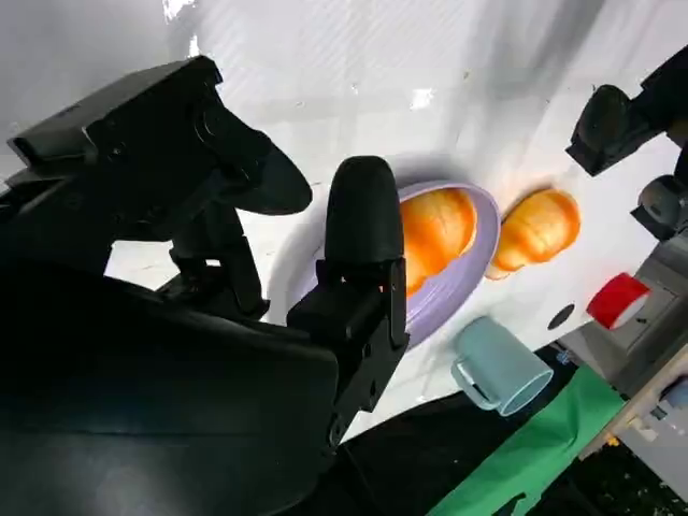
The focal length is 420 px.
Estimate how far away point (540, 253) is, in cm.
38.4
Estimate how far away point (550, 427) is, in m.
1.033
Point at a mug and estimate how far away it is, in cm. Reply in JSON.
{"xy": [510, 375], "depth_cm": 46.5}
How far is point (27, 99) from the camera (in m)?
0.159
